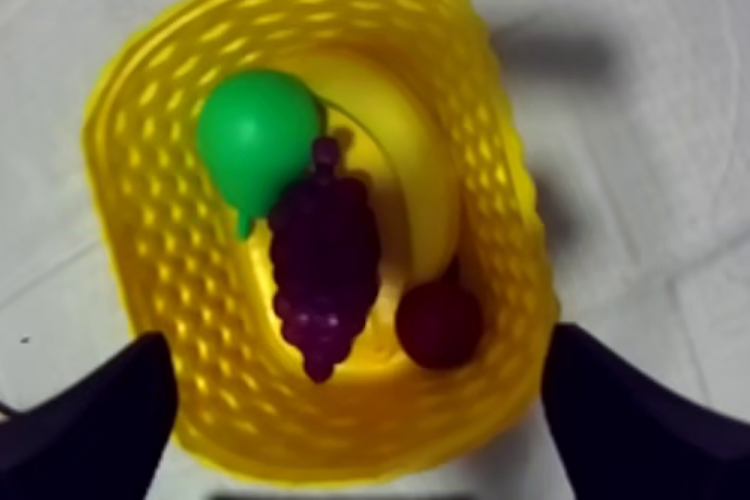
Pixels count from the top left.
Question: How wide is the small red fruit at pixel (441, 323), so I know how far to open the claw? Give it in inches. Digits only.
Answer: 1.7

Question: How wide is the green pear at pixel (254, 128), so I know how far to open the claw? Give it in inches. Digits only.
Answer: 2.6

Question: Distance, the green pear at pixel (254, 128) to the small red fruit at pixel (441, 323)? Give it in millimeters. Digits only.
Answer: 130

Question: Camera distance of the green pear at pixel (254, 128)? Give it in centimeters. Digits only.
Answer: 26.8

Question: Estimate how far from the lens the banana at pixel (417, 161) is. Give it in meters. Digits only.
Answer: 0.284

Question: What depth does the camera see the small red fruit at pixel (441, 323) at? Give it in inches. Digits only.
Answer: 11.2

